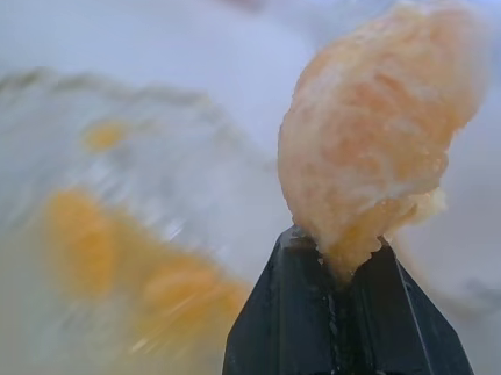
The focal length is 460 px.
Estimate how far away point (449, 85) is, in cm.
7.4
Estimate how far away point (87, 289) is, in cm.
17.5
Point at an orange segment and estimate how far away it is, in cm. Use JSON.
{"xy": [80, 231], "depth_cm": 18.0}
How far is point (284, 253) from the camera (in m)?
0.07
